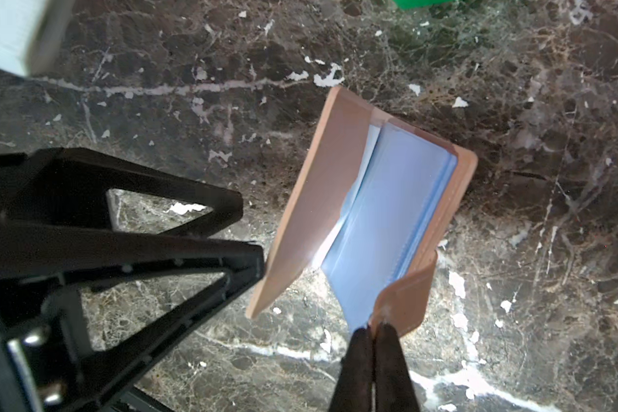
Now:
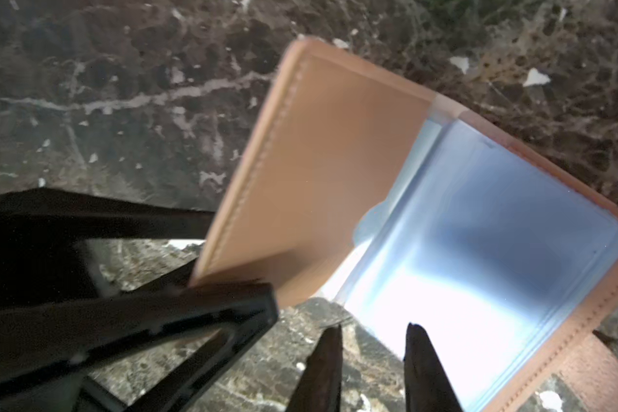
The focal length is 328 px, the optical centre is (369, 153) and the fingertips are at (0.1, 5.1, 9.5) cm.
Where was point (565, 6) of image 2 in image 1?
[478, 61]
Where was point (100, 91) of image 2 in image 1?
[125, 78]
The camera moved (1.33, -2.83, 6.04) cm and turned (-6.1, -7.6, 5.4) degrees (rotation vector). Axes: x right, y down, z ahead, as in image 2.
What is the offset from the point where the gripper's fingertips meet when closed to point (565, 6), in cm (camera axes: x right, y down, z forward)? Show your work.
In image 1: (478, 61)
Lens distortion: small
With the camera's turn undone = (478, 61) rotated by (6.1, 7.6, -5.4) degrees = (522, 3)
Parallax in x = 522 − 565 = -43 px
Pixels from centre = 522 − 369 = 153 px
Depth = (focal length × move right − pixels from centre × move ahead) / parallax = (328 × 1.33 − 153 × 6.04) / (-43) = (436.24 − 924.12) / (-43) = -487.88 / (-43) = 11.3 cm
Right of the camera ≈ 6.8 cm
Down from the camera ≈ -4.8 cm
From the fingertips = (right, down, depth) − fingertips = (6.8, -4.8, 11.3) − (0.1, 5.1, 9.5) = (6.7, -9.9, 1.8) cm
Between the fingers? no
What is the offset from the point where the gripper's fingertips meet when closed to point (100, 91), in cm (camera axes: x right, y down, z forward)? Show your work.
In image 1: (125, 78)
Lens distortion: small
With the camera's turn undone = (125, 78) rotated by (6.1, 7.6, -5.4) degrees = (175, 69)
Parallax in x = 175 − 100 = 75 px
Pixels from centre = 175 − 369 = -194 px
Depth = (focal length × move right − pixels from centre × move ahead) / parallax = (328 × 1.33 − (-194) × 6.04) / 75 = (436.24 − (-1171.76)) / 75 = 1608 / 75 = 21.4 cm
Right of the camera ≈ -17.5 cm
Down from the camera ≈ -3.9 cm
From the fingertips = (right, down, depth) − fingertips = (-17.5, -3.9, 21.4) − (0.1, 5.1, 9.5) = (-17.6, -9.0, 11.9) cm
Between the fingers? no
